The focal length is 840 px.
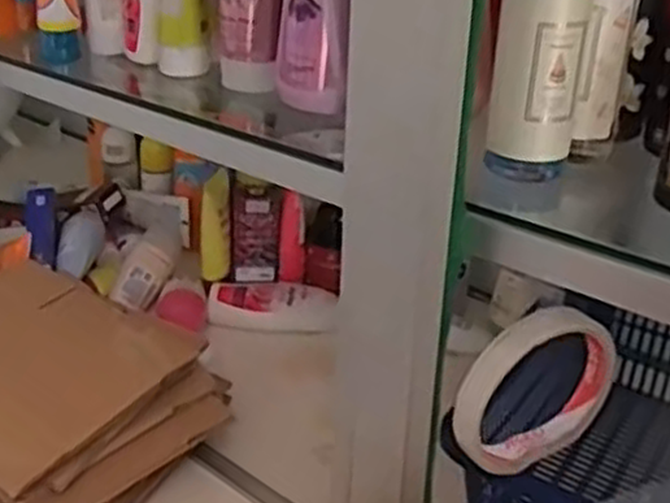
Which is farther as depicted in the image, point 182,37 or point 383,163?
point 182,37

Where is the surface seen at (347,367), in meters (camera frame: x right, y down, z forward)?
(0.004, 0.062, 0.474)

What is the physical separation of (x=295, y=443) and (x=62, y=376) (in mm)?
209

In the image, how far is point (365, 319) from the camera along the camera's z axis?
0.451 metres

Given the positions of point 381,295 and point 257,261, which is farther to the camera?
point 257,261

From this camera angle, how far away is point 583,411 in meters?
0.464

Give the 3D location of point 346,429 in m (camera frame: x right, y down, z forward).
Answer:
(0.004, 0.099, 0.492)

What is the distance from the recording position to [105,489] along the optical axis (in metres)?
0.529

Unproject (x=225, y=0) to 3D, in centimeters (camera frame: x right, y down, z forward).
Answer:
(-7.4, -16.9, 55.4)

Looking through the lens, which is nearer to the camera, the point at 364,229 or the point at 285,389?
the point at 364,229

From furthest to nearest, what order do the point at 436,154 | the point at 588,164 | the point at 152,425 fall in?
the point at 152,425
the point at 588,164
the point at 436,154

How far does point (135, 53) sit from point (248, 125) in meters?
0.111

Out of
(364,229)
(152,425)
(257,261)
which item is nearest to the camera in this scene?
(364,229)

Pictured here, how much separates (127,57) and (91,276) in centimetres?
23.7

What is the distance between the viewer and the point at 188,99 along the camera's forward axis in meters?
0.612

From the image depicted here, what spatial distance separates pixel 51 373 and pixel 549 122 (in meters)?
0.359

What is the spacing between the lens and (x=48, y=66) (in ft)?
2.055

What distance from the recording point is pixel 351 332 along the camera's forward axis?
462mm

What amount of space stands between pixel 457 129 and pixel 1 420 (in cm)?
35.3

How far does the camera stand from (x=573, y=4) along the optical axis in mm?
412

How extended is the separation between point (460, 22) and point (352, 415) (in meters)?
0.230

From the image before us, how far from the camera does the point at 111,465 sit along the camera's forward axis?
53.7 cm

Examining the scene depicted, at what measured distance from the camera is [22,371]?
564 millimetres
